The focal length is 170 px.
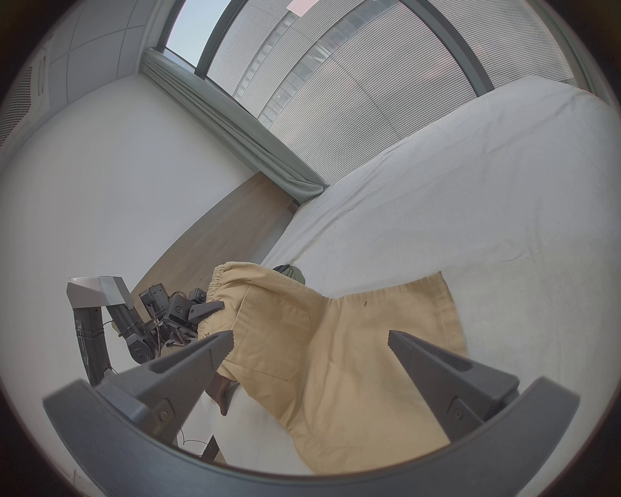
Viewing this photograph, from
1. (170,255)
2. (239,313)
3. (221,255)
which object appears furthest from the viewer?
(221,255)

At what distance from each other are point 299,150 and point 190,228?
95.9cm

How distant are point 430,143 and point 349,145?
659 mm

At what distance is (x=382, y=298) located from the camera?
0.260 m

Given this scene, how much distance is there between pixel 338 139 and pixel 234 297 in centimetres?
121.3

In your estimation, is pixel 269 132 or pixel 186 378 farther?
pixel 269 132

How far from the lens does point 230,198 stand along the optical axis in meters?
1.093

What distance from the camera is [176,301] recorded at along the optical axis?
22.0 centimetres

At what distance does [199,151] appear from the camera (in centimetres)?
105.9

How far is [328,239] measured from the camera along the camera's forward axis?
574 millimetres

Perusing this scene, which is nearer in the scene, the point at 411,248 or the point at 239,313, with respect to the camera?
the point at 239,313

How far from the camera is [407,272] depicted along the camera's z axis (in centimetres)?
26.0

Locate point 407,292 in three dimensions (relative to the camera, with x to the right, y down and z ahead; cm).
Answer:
(15.1, 6.7, 23.3)

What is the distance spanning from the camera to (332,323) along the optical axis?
0.300 metres

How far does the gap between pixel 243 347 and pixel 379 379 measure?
18.7 centimetres

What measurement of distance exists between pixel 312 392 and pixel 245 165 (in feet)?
5.073

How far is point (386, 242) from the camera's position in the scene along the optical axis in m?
0.351

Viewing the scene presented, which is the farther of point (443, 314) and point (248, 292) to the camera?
point (248, 292)

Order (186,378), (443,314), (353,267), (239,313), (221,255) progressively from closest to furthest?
1. (186,378)
2. (443,314)
3. (239,313)
4. (353,267)
5. (221,255)

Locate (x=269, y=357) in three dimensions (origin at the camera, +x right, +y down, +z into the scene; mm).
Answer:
(-60, 161, 222)

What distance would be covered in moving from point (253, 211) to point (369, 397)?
121.8 centimetres

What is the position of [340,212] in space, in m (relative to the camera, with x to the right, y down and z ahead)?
(0.125, -0.151, 0.671)

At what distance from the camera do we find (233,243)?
3.332 ft
